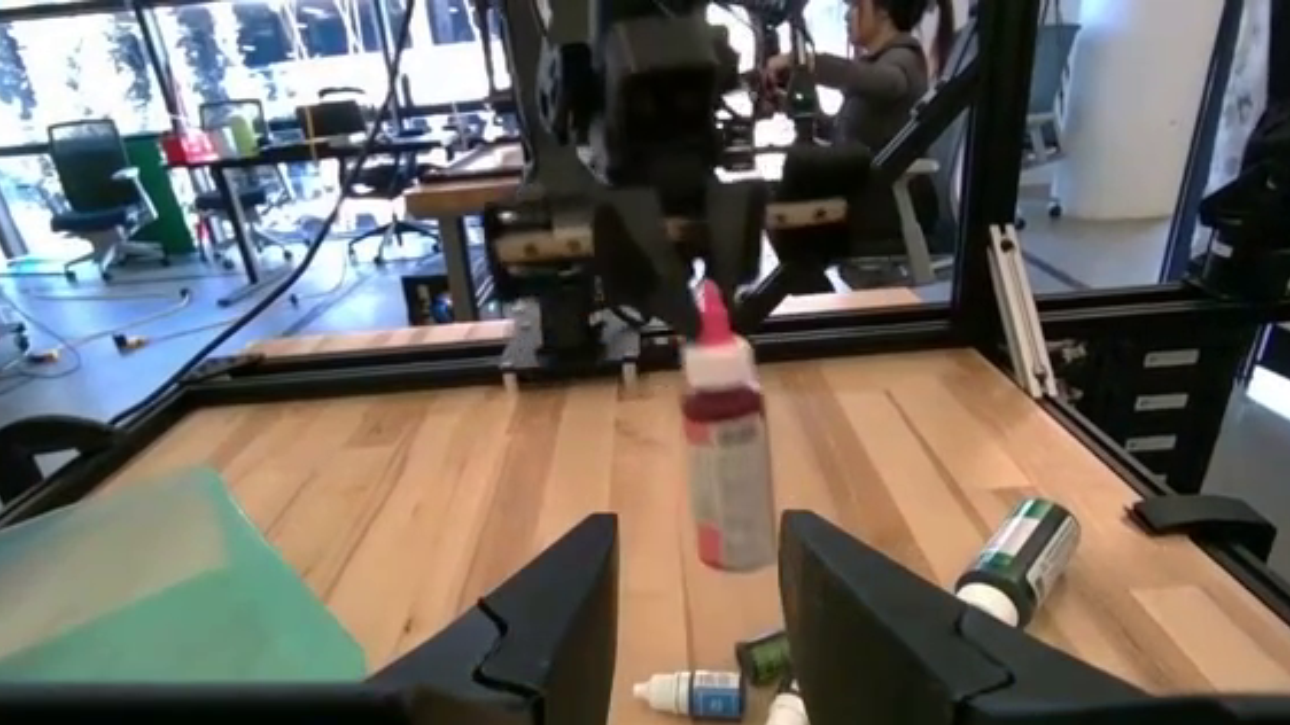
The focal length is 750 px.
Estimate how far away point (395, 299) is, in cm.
371.3
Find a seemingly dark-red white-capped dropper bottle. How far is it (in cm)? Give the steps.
Pixel: (726, 455)
Opposite edges: (712, 282), (739, 570)
Span in pixels = sqrt((739 - 712)**2 + (570 - 282)**2) = 289 px
True span ~ 11.9 cm
Depth = focal length * true span / span in pixels = 750 * 11.9 / 289 = 30.9 cm
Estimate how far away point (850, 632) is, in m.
0.078
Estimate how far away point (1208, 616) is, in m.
0.347
